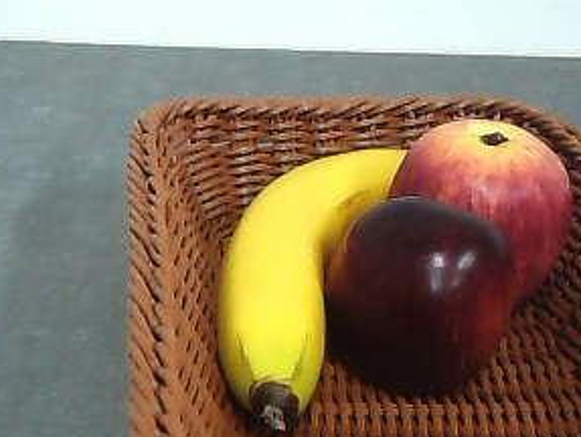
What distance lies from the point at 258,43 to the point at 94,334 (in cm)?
42.8

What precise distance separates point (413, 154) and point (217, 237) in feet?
0.318

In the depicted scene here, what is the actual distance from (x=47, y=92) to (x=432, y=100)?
0.292m

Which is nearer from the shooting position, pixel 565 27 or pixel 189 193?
pixel 189 193

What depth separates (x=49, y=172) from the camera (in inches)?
20.05

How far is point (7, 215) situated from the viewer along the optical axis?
457mm

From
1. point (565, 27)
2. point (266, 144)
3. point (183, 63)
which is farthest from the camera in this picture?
point (565, 27)

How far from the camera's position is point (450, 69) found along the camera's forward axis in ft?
2.384

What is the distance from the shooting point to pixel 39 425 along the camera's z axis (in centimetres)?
31.2

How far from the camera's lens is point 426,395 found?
32.8 centimetres

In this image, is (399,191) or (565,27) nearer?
(399,191)

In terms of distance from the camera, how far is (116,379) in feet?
1.120

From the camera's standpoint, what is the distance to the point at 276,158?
1.453 feet

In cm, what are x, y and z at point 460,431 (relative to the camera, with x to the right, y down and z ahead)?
(5.8, 7.3, 31.7)

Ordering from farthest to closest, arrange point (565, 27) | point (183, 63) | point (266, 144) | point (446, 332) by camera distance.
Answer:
1. point (565, 27)
2. point (183, 63)
3. point (266, 144)
4. point (446, 332)

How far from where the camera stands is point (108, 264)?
0.422 meters

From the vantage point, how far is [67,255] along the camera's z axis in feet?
1.392

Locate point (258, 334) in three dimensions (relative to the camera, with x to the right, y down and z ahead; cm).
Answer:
(-1.0, 3.7, 29.1)

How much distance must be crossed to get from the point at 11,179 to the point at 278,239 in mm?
218

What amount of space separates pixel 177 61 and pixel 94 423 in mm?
436

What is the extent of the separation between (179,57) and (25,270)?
34.4 centimetres

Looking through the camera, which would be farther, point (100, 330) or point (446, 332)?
point (100, 330)

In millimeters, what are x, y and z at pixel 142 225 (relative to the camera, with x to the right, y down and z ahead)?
(-52, 2, 322)
